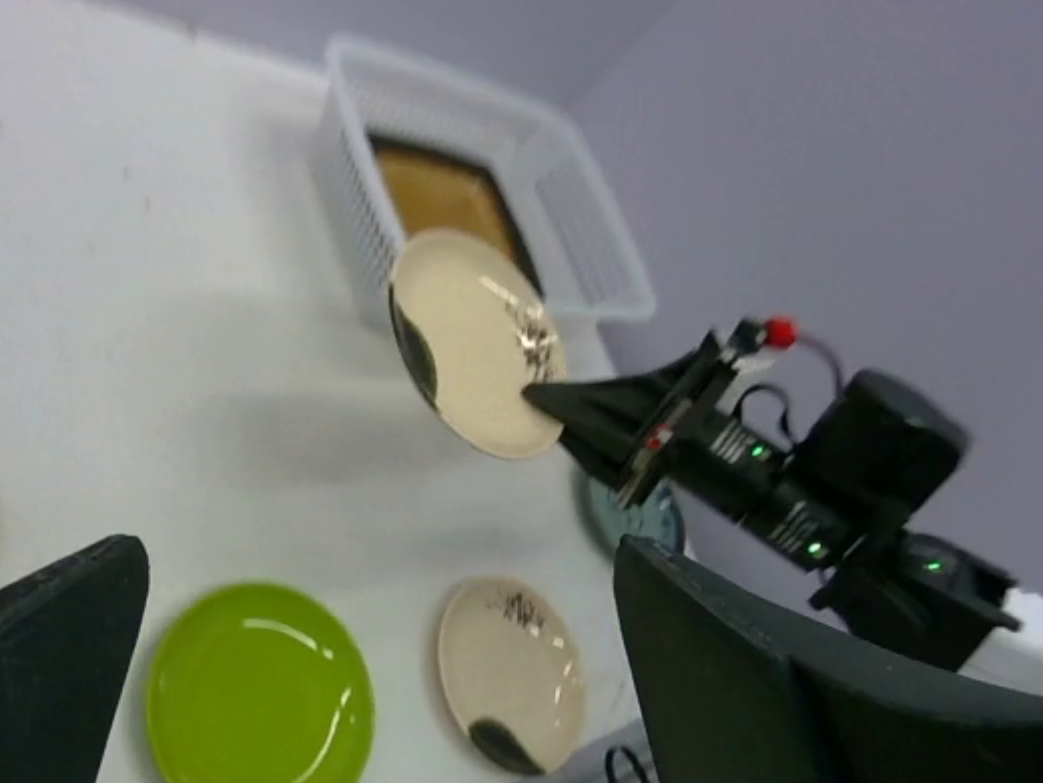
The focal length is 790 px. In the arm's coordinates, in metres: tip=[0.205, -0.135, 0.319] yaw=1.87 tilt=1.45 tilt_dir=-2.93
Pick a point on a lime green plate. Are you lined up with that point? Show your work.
Lime green plate: at (257, 705)
Going straight down, the gripper lands at: (5, 780)
Error right in the picture: about 0.130 m
Error up in the picture: about 0.055 m
Picture right, in the arm's axes = (cos(yaw), sin(yaw)) = (cos(1.87), sin(1.87)) = (-0.295, 0.956)
Picture up, in the arm's axes = (-sin(yaw), cos(yaw)) = (-0.956, -0.295)
Move = error right * picture right + error up * picture up = 0.130 * (-0.295, 0.956) + 0.055 * (-0.956, -0.295) = (-0.091, 0.108) m
Target = tip + move = (0.205, -0.135) + (-0.091, 0.108) = (0.114, -0.027) m
Distance to move = sqrt((-0.091)^2 + 0.108^2) = 0.141 m
Lined up (within 0.02 m)? 0.141 >= 0.02, so no
